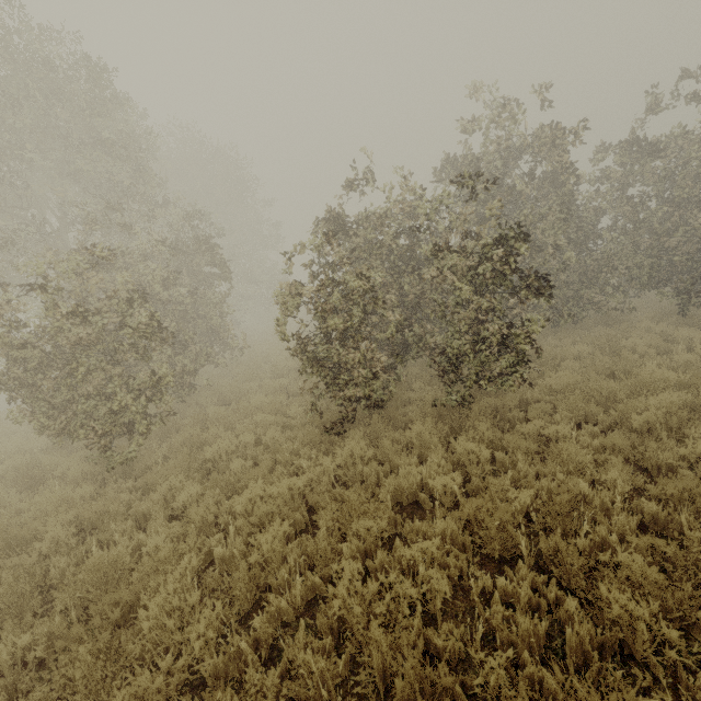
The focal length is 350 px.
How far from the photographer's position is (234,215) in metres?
29.2

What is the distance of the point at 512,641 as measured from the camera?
9.64 ft

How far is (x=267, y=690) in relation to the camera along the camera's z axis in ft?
9.81

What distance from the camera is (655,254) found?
444 inches

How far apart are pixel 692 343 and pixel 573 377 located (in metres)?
4.40

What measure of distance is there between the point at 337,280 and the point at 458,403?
3.33m

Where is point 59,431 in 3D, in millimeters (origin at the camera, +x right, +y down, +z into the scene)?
(-5869, 1625, 7074)

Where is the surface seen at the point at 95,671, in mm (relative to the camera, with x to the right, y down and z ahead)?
(-2212, 2793, 3045)

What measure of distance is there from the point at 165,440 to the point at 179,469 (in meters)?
3.06

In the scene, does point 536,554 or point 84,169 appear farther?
point 84,169

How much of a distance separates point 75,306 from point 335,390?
4854 mm

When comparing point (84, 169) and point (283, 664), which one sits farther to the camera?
point (84, 169)

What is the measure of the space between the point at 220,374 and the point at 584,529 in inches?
526

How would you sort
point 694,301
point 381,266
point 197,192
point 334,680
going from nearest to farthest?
point 334,680, point 381,266, point 694,301, point 197,192

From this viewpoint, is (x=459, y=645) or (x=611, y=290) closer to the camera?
(x=459, y=645)

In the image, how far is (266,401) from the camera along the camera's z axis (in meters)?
9.49

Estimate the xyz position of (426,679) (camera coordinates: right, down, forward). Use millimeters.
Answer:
(597, 2582, 2750)

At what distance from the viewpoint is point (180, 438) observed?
7.67m

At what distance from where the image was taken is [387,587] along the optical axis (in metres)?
3.53

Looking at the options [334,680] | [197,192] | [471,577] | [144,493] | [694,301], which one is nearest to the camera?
[334,680]

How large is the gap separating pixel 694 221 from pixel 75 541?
1597 centimetres

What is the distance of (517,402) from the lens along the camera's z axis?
22.8 ft

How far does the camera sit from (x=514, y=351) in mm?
6266
